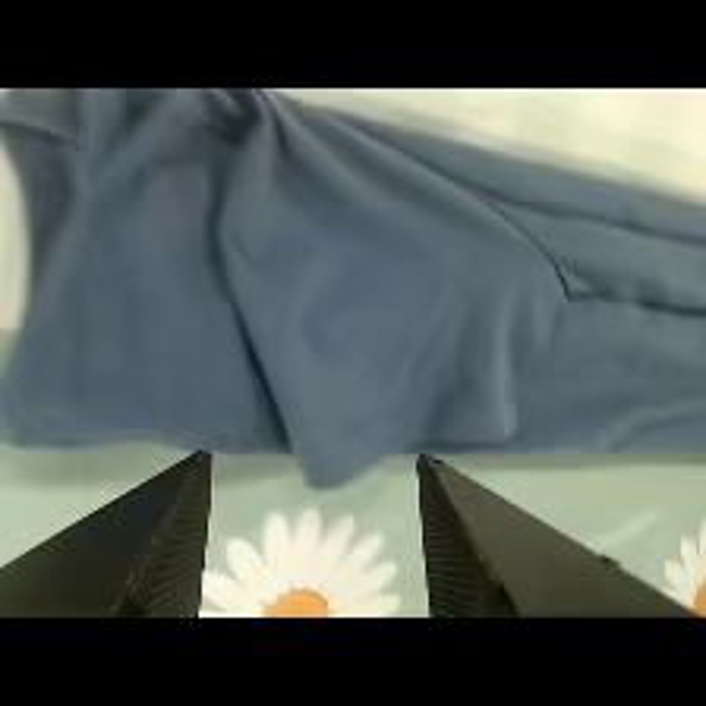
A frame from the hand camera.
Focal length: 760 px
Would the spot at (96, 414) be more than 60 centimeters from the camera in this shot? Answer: no
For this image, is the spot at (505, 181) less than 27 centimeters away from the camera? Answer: no
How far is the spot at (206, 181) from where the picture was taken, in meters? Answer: 0.328 meters
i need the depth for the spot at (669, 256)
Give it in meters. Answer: 0.454 meters
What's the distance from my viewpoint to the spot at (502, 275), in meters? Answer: 0.402 meters
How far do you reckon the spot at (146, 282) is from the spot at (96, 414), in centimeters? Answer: 6.0 centimeters
